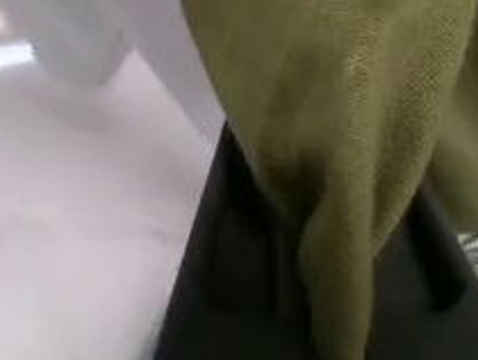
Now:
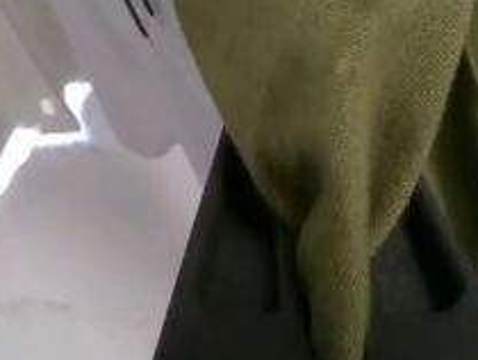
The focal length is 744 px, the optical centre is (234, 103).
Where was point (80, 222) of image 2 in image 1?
[48, 136]
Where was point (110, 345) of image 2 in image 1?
[91, 259]
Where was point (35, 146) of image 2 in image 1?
out of view
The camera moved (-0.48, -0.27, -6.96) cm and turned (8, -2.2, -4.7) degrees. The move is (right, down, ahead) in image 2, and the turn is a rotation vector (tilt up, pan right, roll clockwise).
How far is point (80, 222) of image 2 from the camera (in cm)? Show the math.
In image 1: (48, 136)
Lens distortion: small
Corrected for the turn = (48, 136) rotated by (-8, 2.2, 4.7) degrees = (69, 226)
Shift in x = 69 - 80 = -11 px
Pixels from centre = 69 - 234 = -165 px
Depth = (focal length × move right - pixels from centre × move ahead) / shift = (744 × (-0.48) - (-165) × (-6.96)) / (-11) = (-357.12 - 1148.4) / (-11) = -1505.52 / (-11) = 136.9 cm
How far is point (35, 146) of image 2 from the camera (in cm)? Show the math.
In image 1: out of view, so can't triangulate
Depth ≈ 151.6 cm
